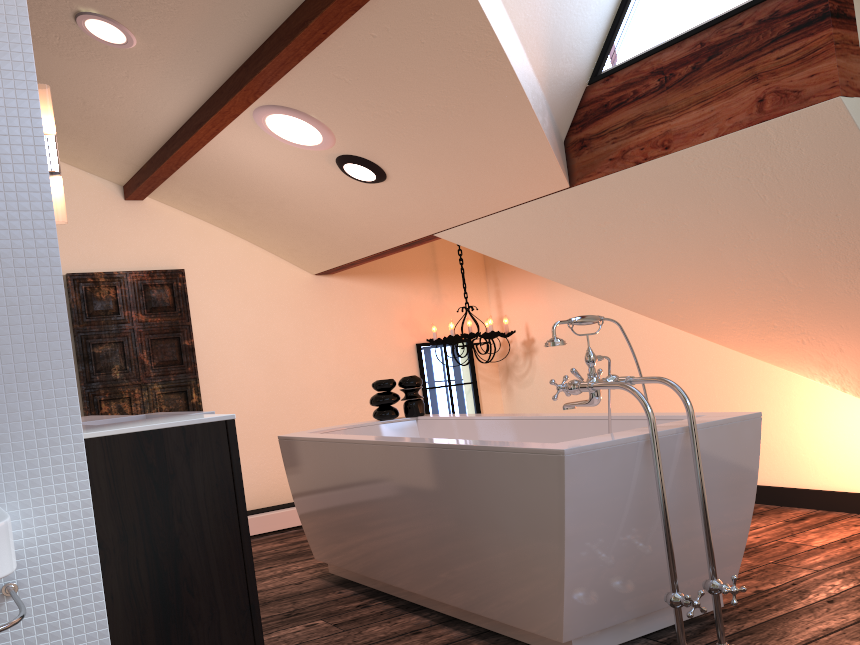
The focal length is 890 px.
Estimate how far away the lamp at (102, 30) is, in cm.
334.9
